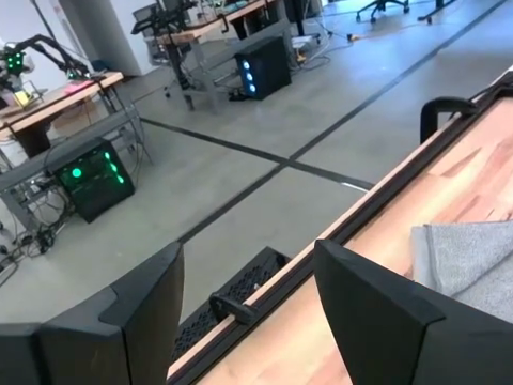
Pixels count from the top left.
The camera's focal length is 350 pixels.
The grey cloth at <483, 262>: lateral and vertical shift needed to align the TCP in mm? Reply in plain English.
That's 310 millimetres right and 160 millimetres down.
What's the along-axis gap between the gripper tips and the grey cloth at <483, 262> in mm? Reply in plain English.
It's 263 millimetres.
